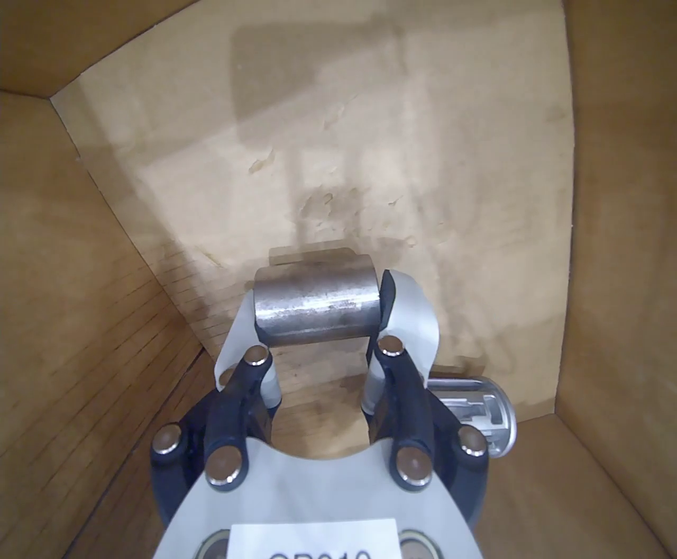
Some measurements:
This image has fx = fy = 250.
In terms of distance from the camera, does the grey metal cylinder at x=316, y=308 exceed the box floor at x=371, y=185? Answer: No
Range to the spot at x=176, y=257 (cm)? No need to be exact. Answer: 14
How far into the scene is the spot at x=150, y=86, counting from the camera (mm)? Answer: 104
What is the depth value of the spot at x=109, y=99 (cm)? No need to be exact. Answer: 10
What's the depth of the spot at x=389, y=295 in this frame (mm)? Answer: 101
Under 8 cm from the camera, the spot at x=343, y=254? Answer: No
